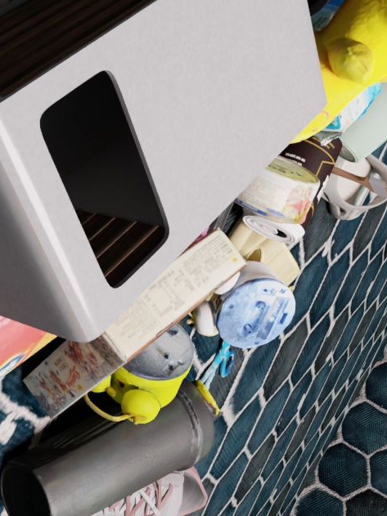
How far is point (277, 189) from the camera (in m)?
0.690
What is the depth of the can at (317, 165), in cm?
81.1
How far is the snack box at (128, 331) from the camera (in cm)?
59.1
